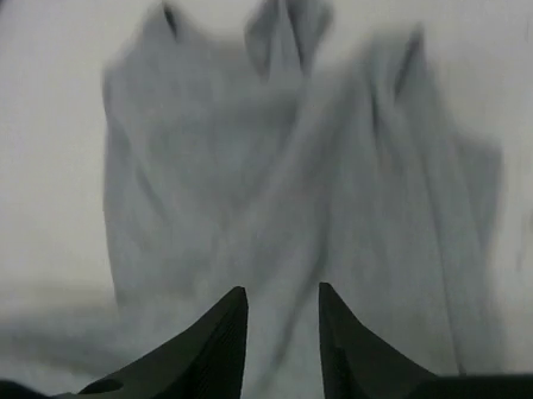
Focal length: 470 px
From the tips of the fingers, how far is it to the grey fabric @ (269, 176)? Answer in a sentence. Answer: The gap is 12.9 centimeters.
